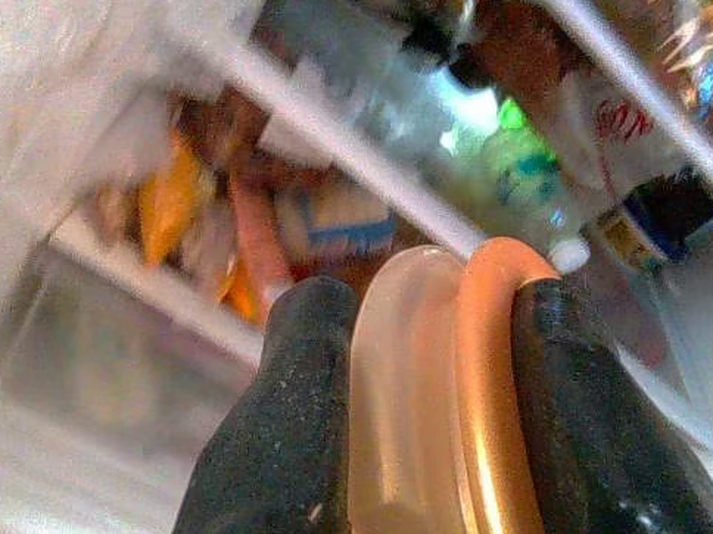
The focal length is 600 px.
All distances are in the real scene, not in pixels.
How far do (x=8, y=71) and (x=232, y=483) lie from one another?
263 millimetres

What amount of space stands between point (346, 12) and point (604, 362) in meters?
0.497

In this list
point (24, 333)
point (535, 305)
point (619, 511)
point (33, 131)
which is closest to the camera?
point (619, 511)

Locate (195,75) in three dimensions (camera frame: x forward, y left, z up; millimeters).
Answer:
(415, 108, 129)

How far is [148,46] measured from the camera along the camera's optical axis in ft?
1.185

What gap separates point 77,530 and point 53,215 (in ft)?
1.192

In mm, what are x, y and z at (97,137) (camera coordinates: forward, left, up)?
(432, 181, 91)

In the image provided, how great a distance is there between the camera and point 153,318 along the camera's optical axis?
0.565 meters

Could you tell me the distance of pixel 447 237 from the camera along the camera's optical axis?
446 mm

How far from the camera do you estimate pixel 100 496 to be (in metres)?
0.676

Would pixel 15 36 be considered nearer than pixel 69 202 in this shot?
Yes

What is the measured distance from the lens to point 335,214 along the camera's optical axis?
0.551 meters

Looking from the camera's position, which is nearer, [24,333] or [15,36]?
[15,36]

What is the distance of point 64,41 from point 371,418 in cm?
26.9

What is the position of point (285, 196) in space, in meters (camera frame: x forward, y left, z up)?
(0.559, 0.065, 0.065)

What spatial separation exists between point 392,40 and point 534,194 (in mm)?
181

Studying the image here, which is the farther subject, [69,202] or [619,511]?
[69,202]

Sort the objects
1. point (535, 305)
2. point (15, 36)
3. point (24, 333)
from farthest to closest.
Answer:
1. point (24, 333)
2. point (15, 36)
3. point (535, 305)

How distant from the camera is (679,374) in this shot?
578 mm

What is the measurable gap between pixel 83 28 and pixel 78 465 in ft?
1.811

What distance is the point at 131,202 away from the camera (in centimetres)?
51.0

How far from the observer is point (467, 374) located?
0.075m

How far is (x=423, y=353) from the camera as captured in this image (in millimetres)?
86
